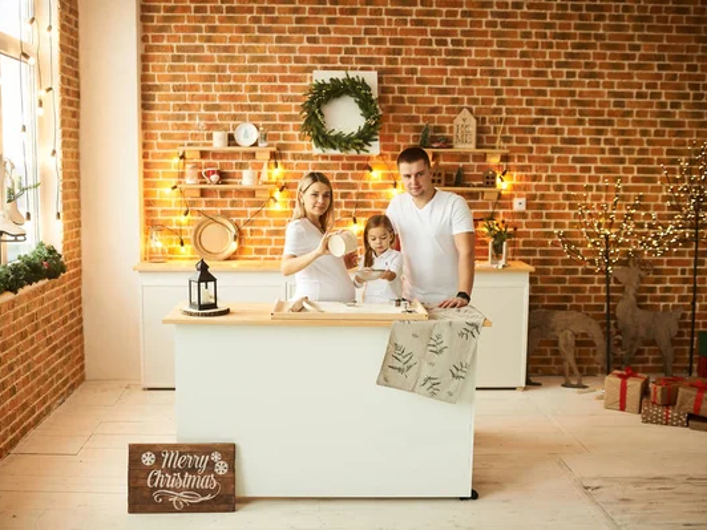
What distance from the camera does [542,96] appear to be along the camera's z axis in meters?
5.88

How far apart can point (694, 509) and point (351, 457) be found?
165cm

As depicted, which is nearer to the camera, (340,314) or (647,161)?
(340,314)

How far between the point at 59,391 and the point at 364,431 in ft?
8.29

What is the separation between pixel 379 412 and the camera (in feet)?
12.0

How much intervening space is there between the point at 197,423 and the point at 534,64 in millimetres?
3797

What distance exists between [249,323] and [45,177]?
2411mm

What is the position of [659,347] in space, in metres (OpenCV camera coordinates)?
(2.30, 0.62, 5.84)

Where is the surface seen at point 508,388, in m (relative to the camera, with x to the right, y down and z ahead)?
(1.13, 0.91, 5.68)

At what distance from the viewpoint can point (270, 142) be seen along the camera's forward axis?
5.81m

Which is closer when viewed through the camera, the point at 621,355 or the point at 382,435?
the point at 382,435

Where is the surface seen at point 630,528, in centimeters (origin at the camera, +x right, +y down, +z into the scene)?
(125, 119, 351)

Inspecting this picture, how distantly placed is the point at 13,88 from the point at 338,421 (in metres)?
2.92

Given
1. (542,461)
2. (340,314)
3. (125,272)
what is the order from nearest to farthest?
(340,314) < (542,461) < (125,272)

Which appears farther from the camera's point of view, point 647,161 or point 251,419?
point 647,161

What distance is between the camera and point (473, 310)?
387 cm

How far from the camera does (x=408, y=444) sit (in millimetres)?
3686

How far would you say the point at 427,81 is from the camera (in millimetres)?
5817

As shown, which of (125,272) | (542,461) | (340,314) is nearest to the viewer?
(340,314)

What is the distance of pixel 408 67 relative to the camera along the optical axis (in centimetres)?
579

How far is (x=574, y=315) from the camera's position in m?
5.70

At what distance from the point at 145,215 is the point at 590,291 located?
3.48m

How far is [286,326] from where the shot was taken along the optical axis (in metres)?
3.57
